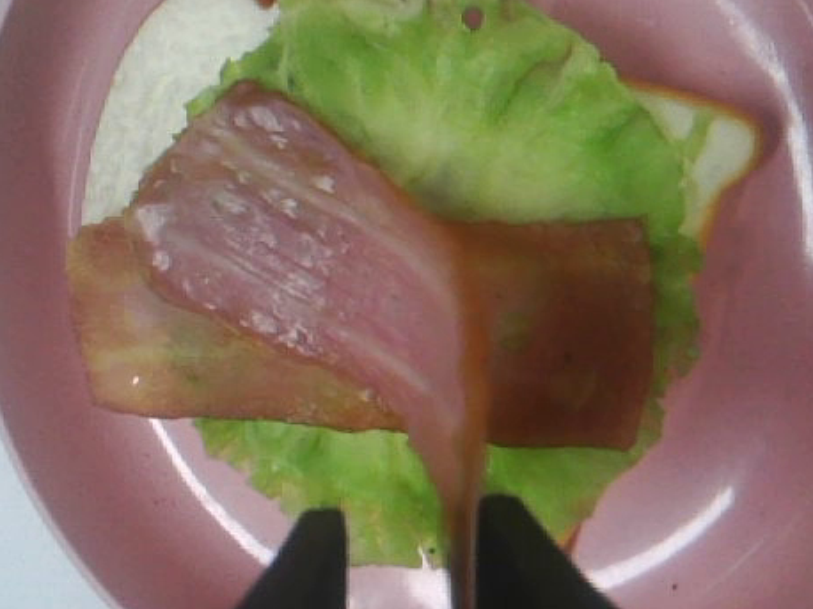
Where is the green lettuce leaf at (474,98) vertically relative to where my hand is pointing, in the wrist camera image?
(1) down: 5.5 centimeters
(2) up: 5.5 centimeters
2
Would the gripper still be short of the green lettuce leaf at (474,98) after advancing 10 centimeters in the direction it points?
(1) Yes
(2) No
2
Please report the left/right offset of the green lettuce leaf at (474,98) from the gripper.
right: 1.6 centimeters
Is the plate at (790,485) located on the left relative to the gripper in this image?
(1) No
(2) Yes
1
